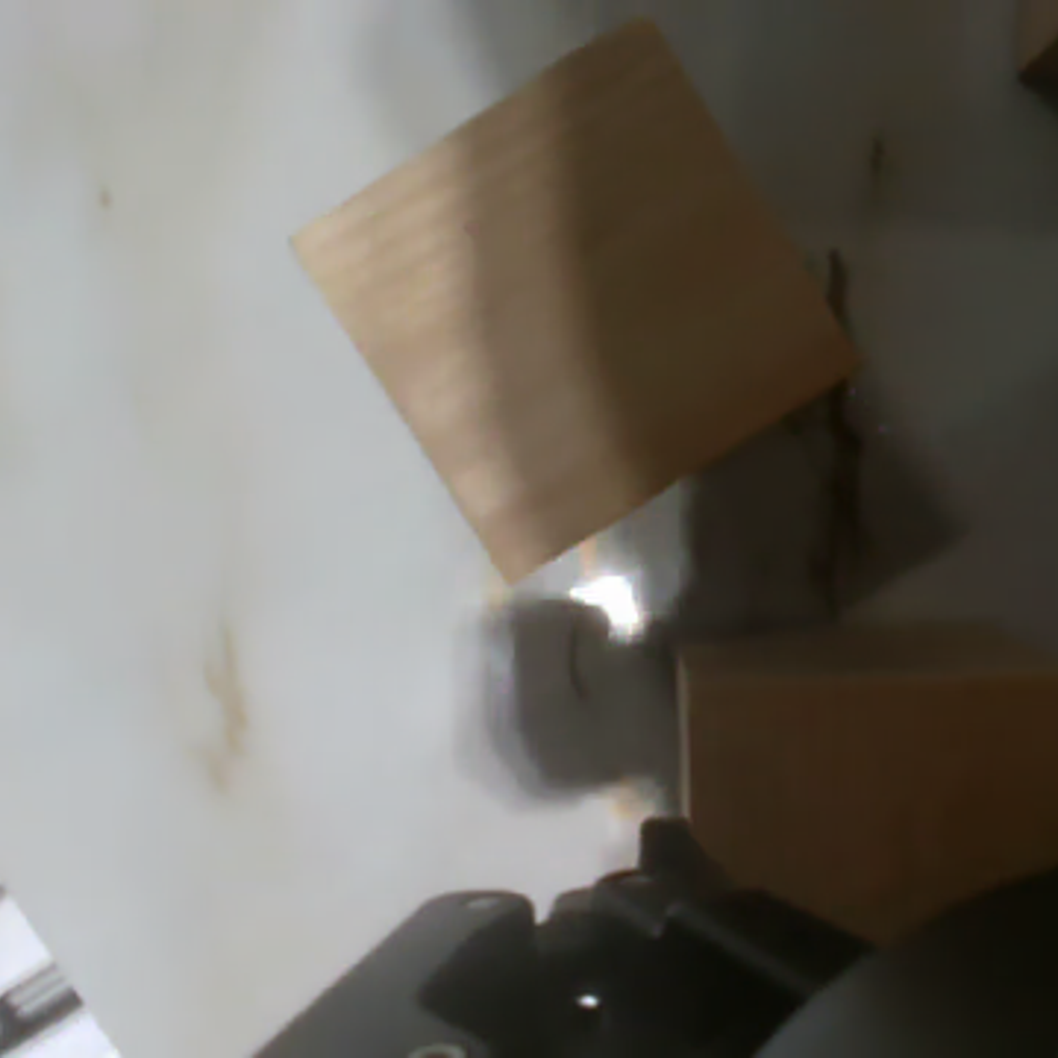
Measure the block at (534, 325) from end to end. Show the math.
Real size ≈ 5.8 cm
Edge pixels: (400, 411), (750, 189)
Apparent size = √((750 − 400)² + (411 − 189)²) = 414 px
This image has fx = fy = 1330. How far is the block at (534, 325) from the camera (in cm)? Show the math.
Distance = focal length × real size ÷ apparent size = 1330 × 5.8 ÷ 414 = 18.6 cm
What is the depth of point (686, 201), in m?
0.19
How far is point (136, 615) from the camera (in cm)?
25.0
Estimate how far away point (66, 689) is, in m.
0.25
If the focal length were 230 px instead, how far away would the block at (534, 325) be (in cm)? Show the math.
Distance = focal length × real size ÷ apparent size = 230 × 5.8 ÷ 414 = 3.2 cm
